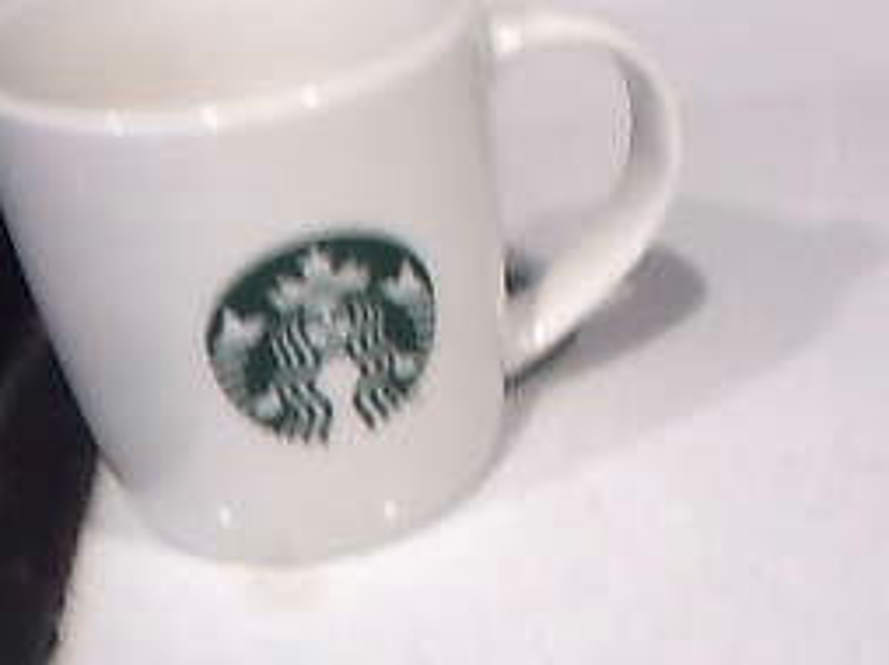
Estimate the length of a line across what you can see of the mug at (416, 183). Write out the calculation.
True size ~ 12.2 cm
Opposite edges: (45, 319), (667, 93)
Size in pixels = sqrt((667 - 45)**2 + (319 - 93)**2) = 662 px
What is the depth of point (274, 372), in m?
0.26
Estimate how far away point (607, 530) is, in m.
0.29
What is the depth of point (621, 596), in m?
0.28
